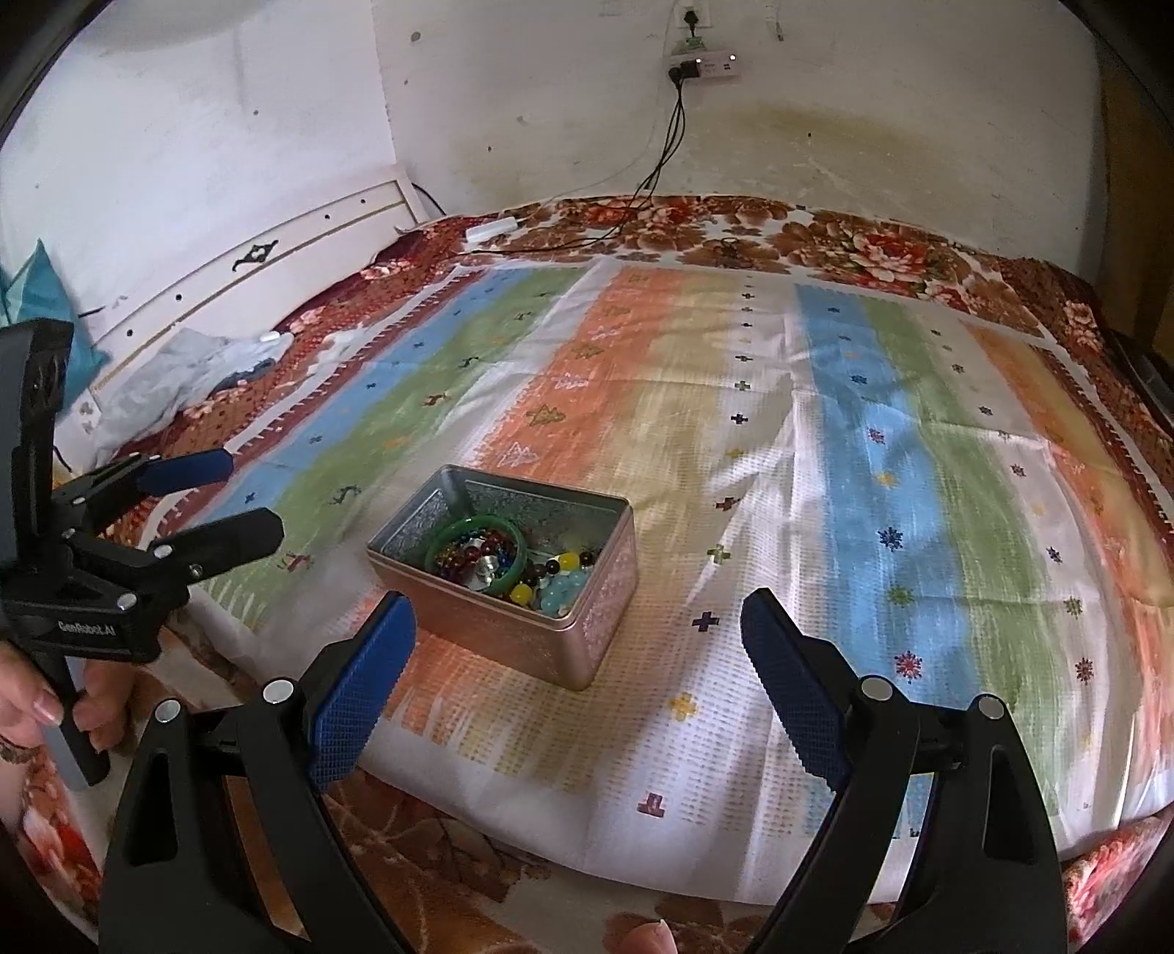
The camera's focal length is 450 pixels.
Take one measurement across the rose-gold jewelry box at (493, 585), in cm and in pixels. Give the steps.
Actual span ≈ 10.9 cm
Edges: (468, 649), (535, 482)
Span in pixels = √((535 - 468)² + (649 - 482)²) = 180 px
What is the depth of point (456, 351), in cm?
58.5
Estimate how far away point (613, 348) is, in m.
0.54
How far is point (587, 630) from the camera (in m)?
0.21
